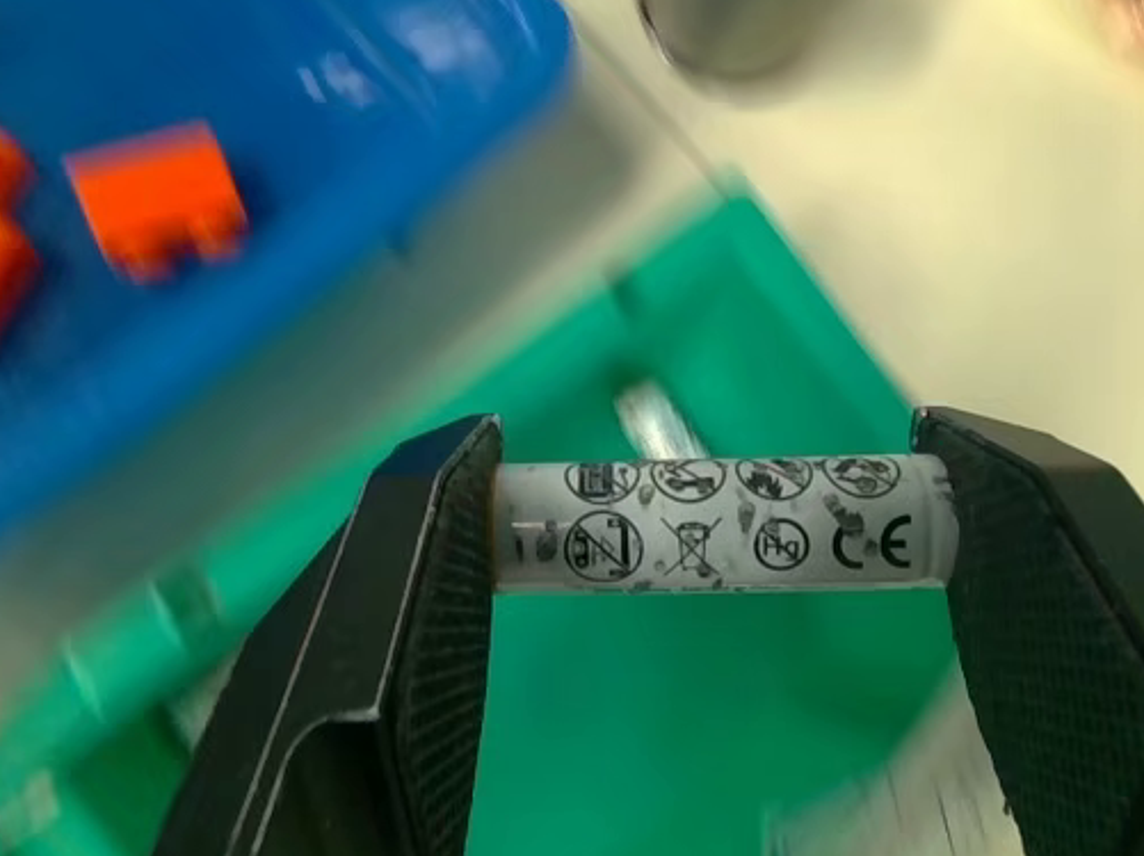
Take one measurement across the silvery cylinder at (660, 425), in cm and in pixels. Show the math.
Real size ≈ 1.4 cm
Edges: (633, 445), (680, 412)
Size in the image = √((680 − 633)² + (445 − 412)²) = 57 px
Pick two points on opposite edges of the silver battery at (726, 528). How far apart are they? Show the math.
Real size ≈ 1.3 cm
Edges: (725, 459), (727, 589)
Size in the image = √((727 − 725)² + (589 − 459)²) = 130 px
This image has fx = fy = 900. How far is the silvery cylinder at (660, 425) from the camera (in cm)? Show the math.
Distance = focal length × real size ÷ size in the image = 900 × 1.4 ÷ 57 = 22.1 cm
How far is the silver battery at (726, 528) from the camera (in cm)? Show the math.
Distance = focal length × real size ÷ size in the image = 900 × 1.3 ÷ 130 = 9.0 cm
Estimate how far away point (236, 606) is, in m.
0.15
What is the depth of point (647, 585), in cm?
9.3
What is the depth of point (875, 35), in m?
0.29
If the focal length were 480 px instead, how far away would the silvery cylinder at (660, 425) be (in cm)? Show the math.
Distance = focal length × real size ÷ size in the image = 480 × 1.4 ÷ 57 = 11.8 cm
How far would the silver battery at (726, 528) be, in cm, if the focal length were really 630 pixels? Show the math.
Distance = focal length × real size ÷ size in the image = 630 × 1.3 ÷ 130 = 6.3 cm
